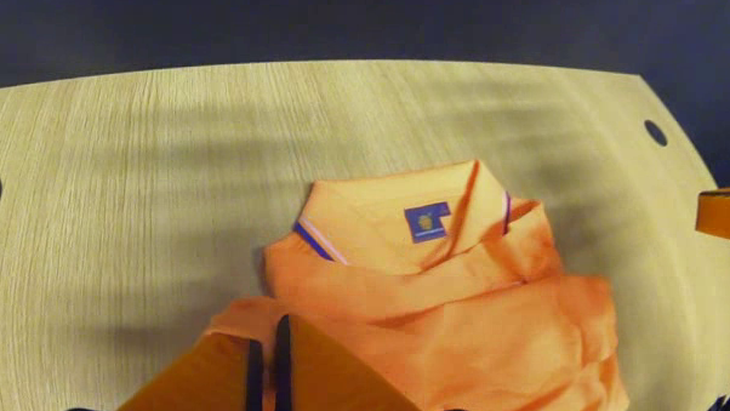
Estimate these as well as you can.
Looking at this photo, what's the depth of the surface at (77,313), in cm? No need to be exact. 16 centimeters
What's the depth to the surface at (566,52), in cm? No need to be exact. 42 centimeters
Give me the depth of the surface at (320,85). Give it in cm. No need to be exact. 31 centimeters
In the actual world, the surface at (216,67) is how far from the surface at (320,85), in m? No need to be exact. 0.09 meters
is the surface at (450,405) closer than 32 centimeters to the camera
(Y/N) Y
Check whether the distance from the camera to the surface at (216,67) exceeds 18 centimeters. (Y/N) Y
